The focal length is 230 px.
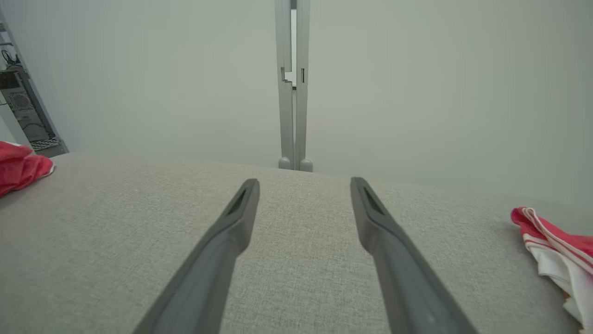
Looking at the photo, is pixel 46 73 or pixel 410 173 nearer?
pixel 410 173

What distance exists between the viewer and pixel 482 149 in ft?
1.869

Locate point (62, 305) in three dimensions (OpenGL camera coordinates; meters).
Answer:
(-0.204, -0.121, -0.186)

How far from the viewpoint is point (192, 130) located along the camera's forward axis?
743 mm

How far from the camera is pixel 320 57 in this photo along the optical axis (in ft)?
1.834

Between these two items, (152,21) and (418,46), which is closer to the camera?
(418,46)

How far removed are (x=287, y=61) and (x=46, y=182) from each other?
0.540 metres

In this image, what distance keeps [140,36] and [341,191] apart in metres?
0.716

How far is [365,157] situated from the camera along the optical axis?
25.75 inches

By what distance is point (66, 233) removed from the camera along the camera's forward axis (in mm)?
258

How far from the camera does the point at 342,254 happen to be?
0.234m

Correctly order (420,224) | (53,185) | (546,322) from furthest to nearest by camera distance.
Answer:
(53,185)
(420,224)
(546,322)

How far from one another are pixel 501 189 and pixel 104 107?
1.263 meters

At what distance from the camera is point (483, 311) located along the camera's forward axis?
18.6cm

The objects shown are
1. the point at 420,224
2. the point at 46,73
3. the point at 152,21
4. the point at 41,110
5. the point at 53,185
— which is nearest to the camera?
the point at 420,224

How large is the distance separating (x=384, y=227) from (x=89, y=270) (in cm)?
28.2

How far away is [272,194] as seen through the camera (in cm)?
32.8

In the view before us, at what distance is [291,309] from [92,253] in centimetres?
21.8

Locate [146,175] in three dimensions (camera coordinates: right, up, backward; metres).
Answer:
(-0.249, -0.015, -0.376)

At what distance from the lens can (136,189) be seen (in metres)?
0.339

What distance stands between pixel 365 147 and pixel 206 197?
0.463m

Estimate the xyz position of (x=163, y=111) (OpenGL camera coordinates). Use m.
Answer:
(-0.428, 0.177, -0.734)

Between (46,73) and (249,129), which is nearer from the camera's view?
(249,129)
